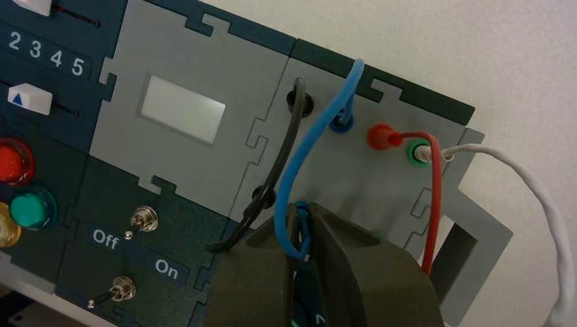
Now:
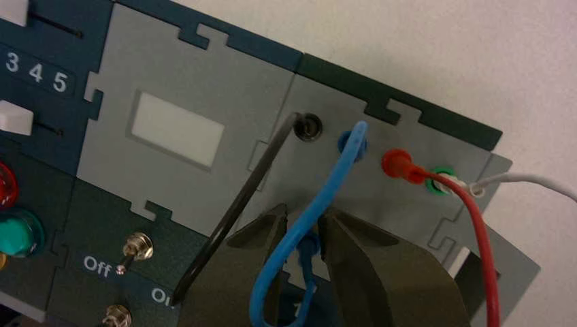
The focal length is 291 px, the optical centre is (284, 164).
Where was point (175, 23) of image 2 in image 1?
[183, 13]
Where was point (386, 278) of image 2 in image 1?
on the gripper
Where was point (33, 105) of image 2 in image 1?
[52, 87]
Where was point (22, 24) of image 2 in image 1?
[46, 13]
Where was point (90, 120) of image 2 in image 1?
[104, 101]
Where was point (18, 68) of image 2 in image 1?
[40, 54]
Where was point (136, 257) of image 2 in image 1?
[141, 229]
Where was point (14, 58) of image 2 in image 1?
[37, 45]
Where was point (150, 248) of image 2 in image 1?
[155, 221]
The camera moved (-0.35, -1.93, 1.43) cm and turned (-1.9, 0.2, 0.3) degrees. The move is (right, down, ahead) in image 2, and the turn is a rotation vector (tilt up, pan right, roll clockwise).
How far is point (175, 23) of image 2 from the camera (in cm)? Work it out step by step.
Match in image 1: (183, 13)
Lens distortion: small
With the camera's turn undone = (183, 13) rotated by (1.9, -0.2, -0.3) degrees = (179, 1)
Shift in y = 1 - 23 = -22 px
Pixels from centre = 1 - 164 = -163 px
Depth = (focal length * move down - pixels from centre * move ahead) / shift = (291 * (-1.93) - (-163) * 1.43) / (-22) = (-561.63 - (-233.09)) / (-22) = -328.54 / (-22) = 14.9 cm
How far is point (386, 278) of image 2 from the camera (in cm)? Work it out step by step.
Match in image 1: it moves with the camera, so can't triangulate
Estimated depth ~ 7.1 cm
